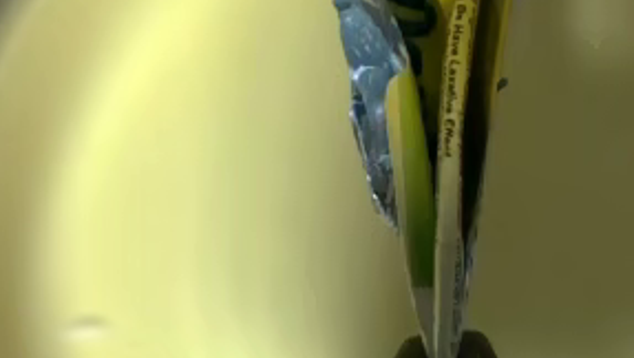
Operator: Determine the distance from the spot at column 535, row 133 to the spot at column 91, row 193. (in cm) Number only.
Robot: 8.5
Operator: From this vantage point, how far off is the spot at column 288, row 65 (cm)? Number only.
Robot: 13.9
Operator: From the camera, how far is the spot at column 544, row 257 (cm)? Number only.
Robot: 12.6
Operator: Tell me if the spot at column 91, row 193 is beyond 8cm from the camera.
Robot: Yes
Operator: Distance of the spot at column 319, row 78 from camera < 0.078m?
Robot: No
